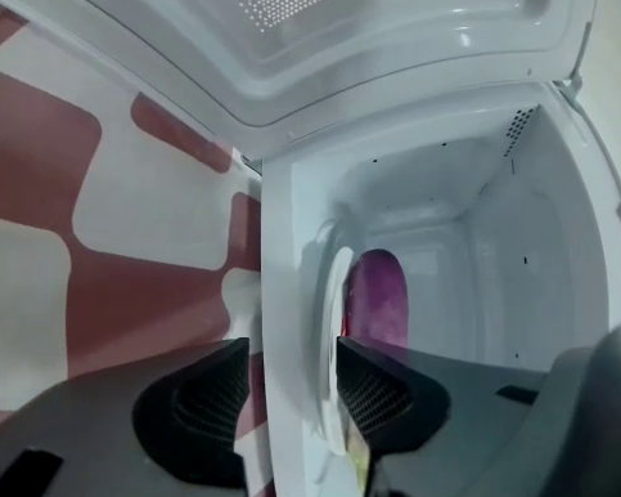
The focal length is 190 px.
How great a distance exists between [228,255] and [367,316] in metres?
0.104

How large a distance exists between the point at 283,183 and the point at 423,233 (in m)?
0.270

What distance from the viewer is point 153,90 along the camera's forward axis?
6.8 centimetres

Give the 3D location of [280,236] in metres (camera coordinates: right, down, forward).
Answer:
(-0.019, -0.008, 0.123)

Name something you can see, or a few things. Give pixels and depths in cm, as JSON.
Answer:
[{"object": "eggplant", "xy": [377, 296], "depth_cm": 13.0}]

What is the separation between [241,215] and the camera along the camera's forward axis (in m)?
0.145

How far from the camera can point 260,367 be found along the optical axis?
13.4cm

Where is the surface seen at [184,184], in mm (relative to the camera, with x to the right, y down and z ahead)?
(-78, -40, 103)

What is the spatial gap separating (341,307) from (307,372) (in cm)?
4.9

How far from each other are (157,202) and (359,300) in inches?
5.52

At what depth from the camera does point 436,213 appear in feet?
0.901

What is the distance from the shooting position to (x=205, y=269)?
110mm

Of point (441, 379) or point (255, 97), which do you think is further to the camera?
point (255, 97)

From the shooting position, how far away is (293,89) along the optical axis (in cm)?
8.6

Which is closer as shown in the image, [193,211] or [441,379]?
[441,379]

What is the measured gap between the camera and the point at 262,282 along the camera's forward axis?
4.90 inches

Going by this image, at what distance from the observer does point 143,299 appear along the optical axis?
2.90 inches

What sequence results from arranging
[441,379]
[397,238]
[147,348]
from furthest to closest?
1. [397,238]
2. [147,348]
3. [441,379]
